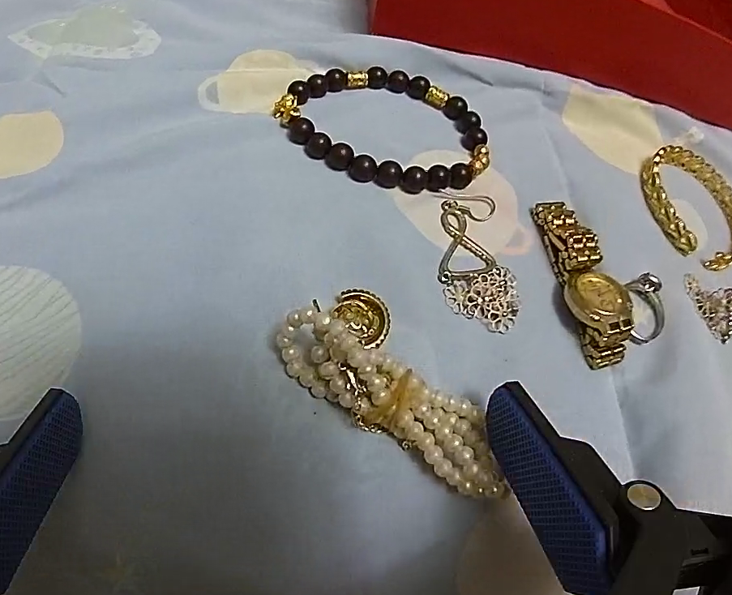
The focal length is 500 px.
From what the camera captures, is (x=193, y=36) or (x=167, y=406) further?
(x=193, y=36)

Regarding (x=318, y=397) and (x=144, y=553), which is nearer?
(x=144, y=553)

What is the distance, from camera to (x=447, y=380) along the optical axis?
0.128m

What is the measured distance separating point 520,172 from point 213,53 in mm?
120

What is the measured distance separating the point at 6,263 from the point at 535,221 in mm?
162

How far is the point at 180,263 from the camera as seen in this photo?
0.127 meters

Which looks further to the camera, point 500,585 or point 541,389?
point 541,389

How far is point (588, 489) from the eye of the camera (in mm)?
78

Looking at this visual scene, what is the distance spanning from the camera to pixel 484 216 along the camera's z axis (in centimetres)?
15.3

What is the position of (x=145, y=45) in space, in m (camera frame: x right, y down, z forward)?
(-0.083, -0.097, 0.162)

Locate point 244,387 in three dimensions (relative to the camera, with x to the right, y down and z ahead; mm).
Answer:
(-29, 22, 117)

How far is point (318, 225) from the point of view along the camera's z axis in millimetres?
141

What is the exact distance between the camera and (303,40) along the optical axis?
0.176 meters

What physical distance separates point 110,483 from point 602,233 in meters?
0.166

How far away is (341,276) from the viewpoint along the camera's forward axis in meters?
0.135

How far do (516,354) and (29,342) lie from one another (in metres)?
0.130

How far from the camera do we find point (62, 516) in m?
0.094
